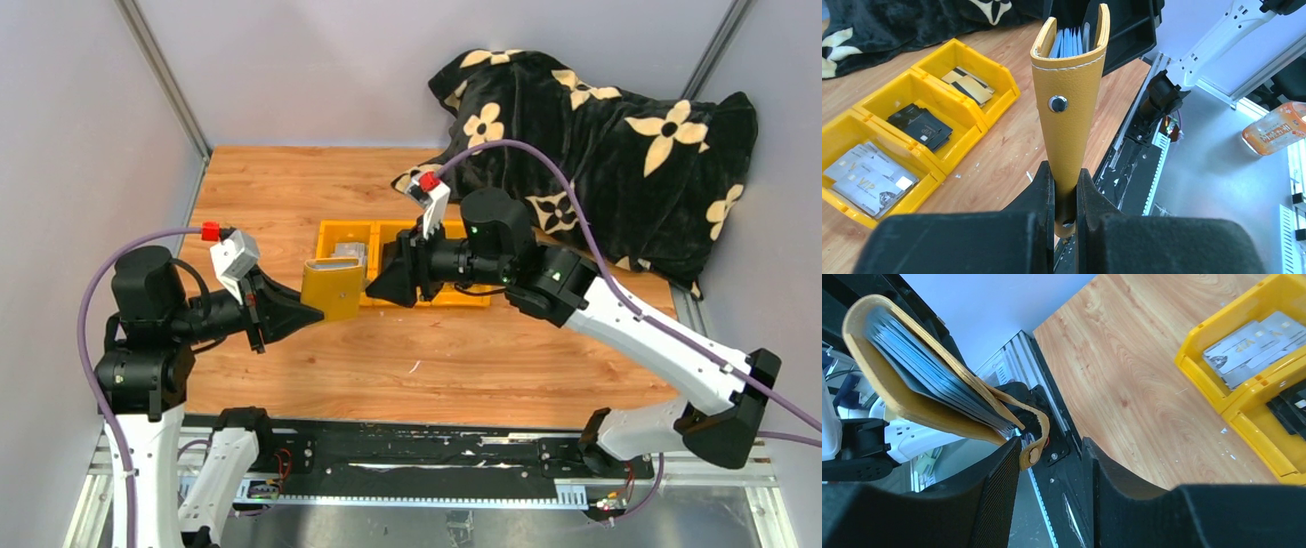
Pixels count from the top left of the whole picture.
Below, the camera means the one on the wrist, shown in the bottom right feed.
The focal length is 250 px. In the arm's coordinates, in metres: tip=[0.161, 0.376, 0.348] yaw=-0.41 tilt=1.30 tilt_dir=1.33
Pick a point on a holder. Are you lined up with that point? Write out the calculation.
Holder: pixel (896, 399)
Where the gripper would land, going straight down: (1159, 485)
Gap right in the picture ≈ -0.018 m
Gap up in the picture ≈ 0.000 m
Picture right, in the arm's axes = (cos(yaw), sin(yaw)) = (cos(-0.41), sin(-0.41)) = (0.917, -0.399)
Picture up, in the arm's axes = (-sin(yaw), cos(yaw)) = (0.399, 0.917)
Move = gap right × picture right + gap up × picture up = -0.018 × (0.917, -0.399) + 0.000 × (0.399, 0.917) = (-0.017, 0.007) m
Target = tip + move = (0.161, 0.376) + (-0.017, 0.007) = (0.144, 0.383) m
Distance to move = √((-0.017)² + 0.007²) = 0.018 m
Lined up (within 0.02 m)? 0.018 < 0.02, so yes
